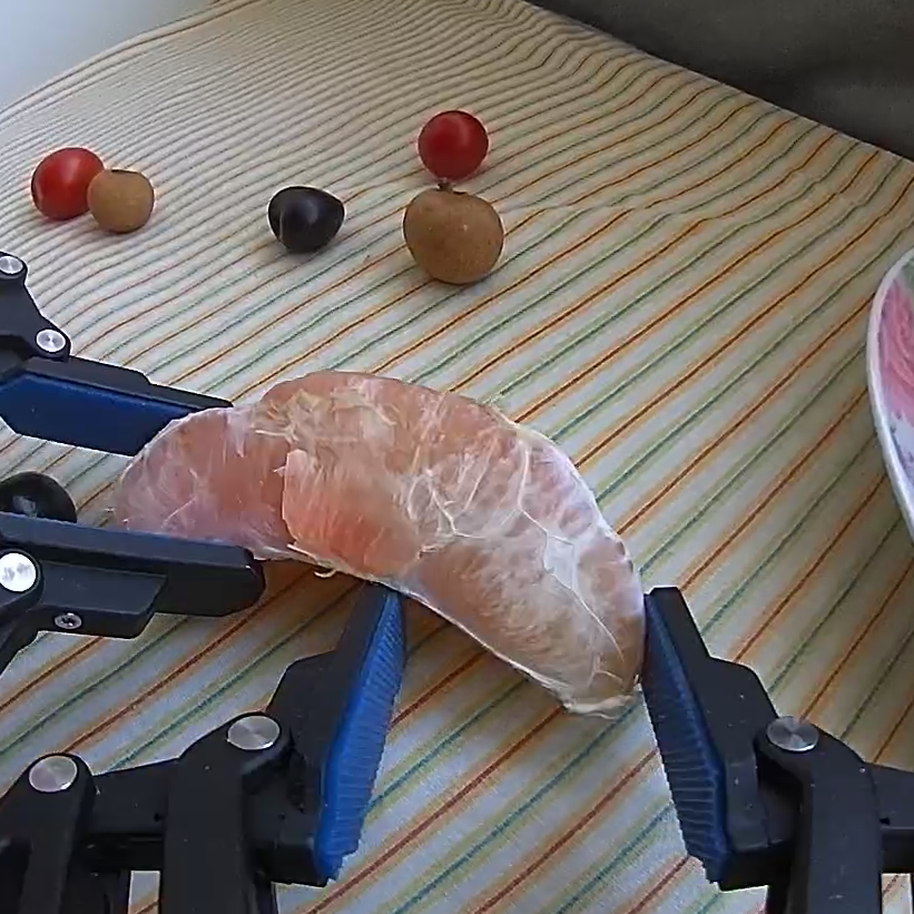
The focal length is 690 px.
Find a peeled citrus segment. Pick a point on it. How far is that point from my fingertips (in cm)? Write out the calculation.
Where the fingertips would meet: at (518, 619), depth ≈ 12.9 cm
Peeled citrus segment: at (425, 492), depth ≈ 11.5 cm
Ahead = object depth - fingertip depth = 11.5 - 12.9 = -1.4 cm
Right of the fingertips ≈ -1.6 cm
Down from the fingertips ≈ -2.6 cm
Straight-line distance = √(ahead² + right² + down²) = √((-1.4)² + (-1.6)² + (-2.6)²) = 3.4 cm
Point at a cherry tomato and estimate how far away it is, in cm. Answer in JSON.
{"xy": [450, 145], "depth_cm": 22.4}
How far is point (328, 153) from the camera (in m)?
0.251
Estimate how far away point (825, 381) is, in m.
0.177
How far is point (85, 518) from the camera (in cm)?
14.8
